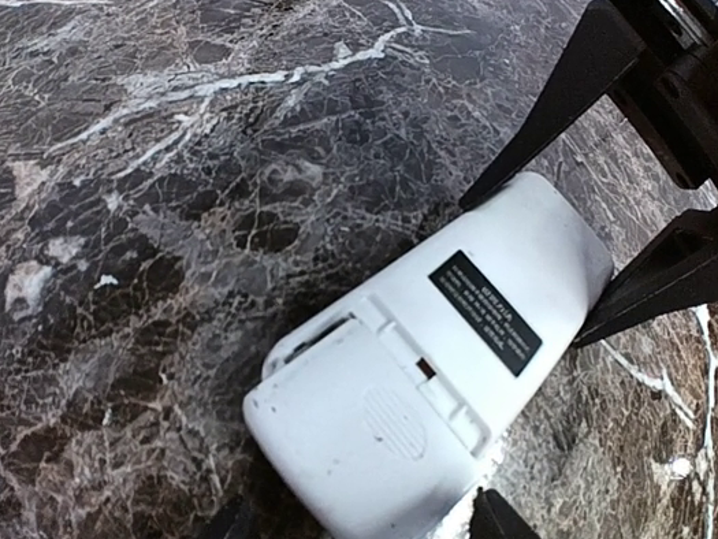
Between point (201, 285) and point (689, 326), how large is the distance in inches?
8.82

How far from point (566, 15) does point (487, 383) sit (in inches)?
14.64

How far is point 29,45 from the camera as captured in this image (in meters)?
0.134

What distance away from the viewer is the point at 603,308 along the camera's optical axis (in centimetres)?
14.4

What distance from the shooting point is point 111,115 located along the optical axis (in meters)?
0.133

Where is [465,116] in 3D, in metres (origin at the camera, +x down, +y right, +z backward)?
(-0.068, 0.048, -0.199)

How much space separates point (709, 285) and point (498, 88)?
0.152m

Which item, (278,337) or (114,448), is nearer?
(114,448)

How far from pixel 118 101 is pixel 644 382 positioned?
22.5 cm

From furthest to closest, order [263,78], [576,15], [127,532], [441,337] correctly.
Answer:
[576,15] → [263,78] → [441,337] → [127,532]

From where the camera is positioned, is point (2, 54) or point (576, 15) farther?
point (576, 15)

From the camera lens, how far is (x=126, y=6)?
6.30 inches

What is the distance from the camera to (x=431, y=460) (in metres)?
0.098

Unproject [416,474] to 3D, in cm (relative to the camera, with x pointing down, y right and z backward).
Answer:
(4.5, 1.3, -9.6)

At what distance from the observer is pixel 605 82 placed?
4.31 inches

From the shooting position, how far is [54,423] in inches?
3.53

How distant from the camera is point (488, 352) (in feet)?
0.393

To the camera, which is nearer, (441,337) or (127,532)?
(127,532)

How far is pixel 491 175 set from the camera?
0.475ft

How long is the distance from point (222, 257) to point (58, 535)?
0.084m

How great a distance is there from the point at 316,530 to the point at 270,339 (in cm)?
5.0

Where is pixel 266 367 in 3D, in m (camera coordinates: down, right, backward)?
(0.022, -0.021, -0.102)

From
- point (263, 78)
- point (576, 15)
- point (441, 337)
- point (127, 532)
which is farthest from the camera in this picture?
point (576, 15)
